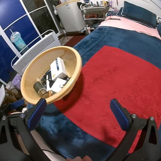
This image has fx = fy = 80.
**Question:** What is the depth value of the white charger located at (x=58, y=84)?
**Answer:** ~284 millimeters.

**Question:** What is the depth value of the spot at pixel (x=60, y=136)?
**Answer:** ~206 millimeters.

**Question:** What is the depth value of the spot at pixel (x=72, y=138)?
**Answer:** ~197 millimeters.

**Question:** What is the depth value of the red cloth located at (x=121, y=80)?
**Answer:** ~281 millimeters.

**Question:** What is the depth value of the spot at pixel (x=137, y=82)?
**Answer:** ~258 millimeters.

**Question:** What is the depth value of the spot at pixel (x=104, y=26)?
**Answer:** ~648 millimeters.

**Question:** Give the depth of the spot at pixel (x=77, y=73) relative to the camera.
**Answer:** ~212 millimeters.

